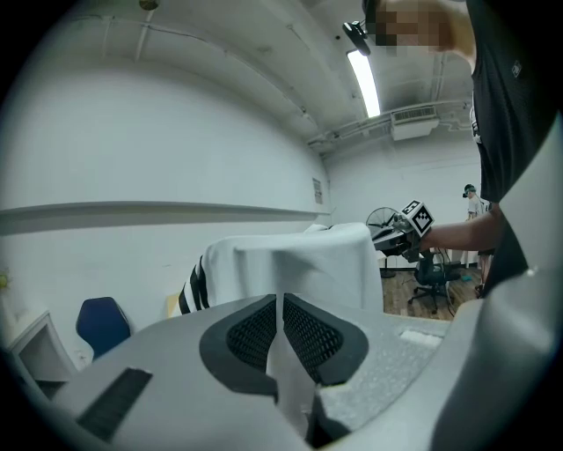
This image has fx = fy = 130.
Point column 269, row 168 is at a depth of 172.7 cm.
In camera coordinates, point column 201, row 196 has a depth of 103.8 cm.
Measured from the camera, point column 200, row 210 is 115.3 cm away.
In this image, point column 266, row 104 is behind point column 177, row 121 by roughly 80.2 cm.
